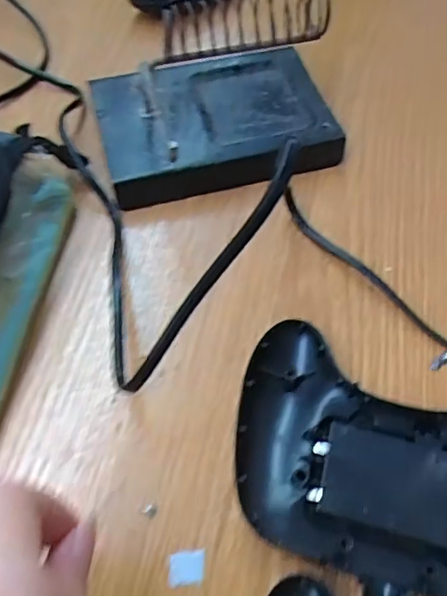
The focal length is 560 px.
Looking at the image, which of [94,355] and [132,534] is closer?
[132,534]

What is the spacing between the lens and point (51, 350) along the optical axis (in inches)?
10.00

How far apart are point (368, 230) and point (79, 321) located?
15.1 cm

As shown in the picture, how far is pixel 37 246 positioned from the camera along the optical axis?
268mm

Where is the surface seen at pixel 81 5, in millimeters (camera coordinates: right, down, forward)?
(-104, -214, 399)

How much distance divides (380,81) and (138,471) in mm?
270

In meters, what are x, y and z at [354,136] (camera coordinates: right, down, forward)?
(0.077, -0.095, 0.329)

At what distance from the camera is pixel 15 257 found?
258 millimetres

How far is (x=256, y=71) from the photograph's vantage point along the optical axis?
32.9cm

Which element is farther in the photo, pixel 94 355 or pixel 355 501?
pixel 94 355

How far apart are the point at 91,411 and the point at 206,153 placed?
143 millimetres

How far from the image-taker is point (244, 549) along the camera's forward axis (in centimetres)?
21.7

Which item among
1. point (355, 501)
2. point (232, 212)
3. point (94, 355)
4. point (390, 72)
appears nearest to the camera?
point (355, 501)

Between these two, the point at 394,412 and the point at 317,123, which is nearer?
the point at 394,412

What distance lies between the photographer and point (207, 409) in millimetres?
242

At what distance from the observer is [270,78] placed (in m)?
0.326

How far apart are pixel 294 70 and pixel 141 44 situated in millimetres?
111

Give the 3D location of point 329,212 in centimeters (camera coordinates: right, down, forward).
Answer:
(5.5, -4.5, 29.6)

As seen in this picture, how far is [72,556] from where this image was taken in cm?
16.4

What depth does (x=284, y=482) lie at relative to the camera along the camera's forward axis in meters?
0.222

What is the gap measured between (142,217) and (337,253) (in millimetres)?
102

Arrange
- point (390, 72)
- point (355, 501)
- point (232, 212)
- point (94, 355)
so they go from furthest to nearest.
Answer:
point (390, 72) → point (232, 212) → point (94, 355) → point (355, 501)
